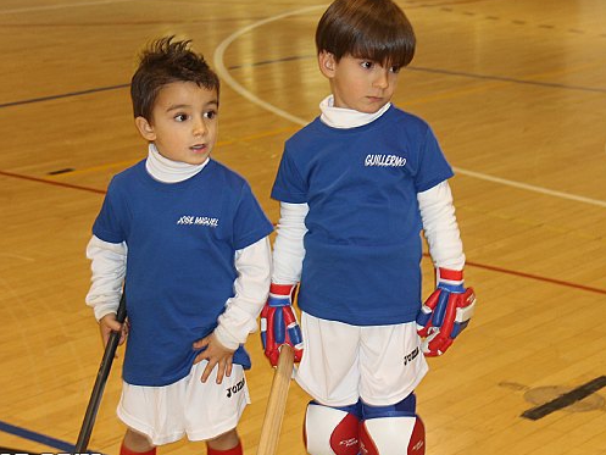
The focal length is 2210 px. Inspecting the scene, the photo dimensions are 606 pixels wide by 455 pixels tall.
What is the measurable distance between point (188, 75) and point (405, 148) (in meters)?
0.53

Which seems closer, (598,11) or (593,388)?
(593,388)

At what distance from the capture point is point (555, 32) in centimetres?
2364

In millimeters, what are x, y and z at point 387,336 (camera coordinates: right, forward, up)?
(200, 5251, -258)

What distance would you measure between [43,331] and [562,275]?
2484mm

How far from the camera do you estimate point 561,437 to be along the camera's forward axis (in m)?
7.10

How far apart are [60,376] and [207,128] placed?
3.18 m

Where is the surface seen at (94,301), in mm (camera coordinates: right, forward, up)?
(-499, 5285, -178)

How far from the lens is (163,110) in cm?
503

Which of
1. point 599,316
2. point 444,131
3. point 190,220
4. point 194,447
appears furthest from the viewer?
point 444,131

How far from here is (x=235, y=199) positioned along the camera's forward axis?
5.04m

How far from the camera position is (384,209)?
5.13m

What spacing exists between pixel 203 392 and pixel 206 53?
53.7ft

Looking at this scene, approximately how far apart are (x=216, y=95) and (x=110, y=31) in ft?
61.9

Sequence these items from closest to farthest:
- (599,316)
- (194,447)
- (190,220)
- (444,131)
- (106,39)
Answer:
(190,220)
(194,447)
(599,316)
(444,131)
(106,39)

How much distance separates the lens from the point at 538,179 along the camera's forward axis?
12943 mm

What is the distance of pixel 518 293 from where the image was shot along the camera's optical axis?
31.4ft

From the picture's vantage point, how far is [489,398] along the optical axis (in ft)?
25.2

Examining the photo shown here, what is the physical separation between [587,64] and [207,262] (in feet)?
50.5

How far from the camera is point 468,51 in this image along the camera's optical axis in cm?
2161

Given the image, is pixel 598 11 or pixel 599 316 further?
pixel 598 11

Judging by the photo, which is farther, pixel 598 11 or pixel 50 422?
pixel 598 11

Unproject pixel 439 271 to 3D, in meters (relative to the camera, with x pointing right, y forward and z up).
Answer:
(0.32, 5.22, -0.10)
